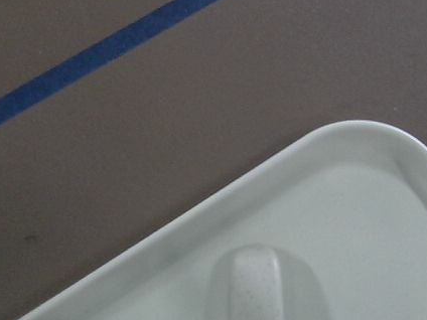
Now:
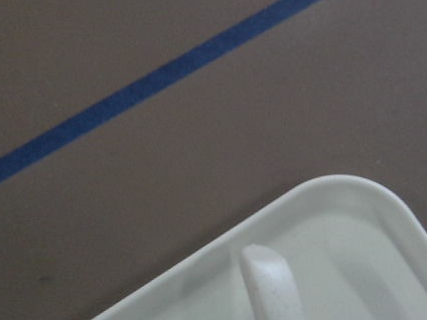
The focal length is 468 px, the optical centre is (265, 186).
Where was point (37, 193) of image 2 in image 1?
[21, 147]
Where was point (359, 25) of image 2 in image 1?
out of view
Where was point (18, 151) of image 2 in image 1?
[0, 102]
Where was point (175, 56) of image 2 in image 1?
out of view
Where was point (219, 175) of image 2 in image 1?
[220, 125]
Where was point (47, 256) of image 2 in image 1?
[32, 214]
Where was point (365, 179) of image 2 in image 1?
[380, 126]
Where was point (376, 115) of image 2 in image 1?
[391, 58]
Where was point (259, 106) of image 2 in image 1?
[263, 50]
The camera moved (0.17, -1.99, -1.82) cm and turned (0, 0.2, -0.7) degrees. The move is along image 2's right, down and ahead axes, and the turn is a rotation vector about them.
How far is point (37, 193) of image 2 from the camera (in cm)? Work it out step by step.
Same point in image 1: (21, 147)
Lens distortion: small
With the camera's turn undone = (21, 147) rotated by (0, -0.2, 0.7) degrees = (19, 144)
Disparity in y = 144 − 193 = -49 px
Pixels from centre = 144 − 186 = -42 px
Depth = (focal length × move down − pixels from centre × move ahead) ÷ disparity = (468 × (-1.99) − (-42) × (-1.82)) ÷ (-49) = (-931.32 − 76.44) ÷ (-49) = -1007.76 ÷ (-49) = 20.6 cm
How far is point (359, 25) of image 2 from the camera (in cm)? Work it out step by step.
Same point in image 1: out of view, so can't triangulate
Depth ≈ 21.9 cm
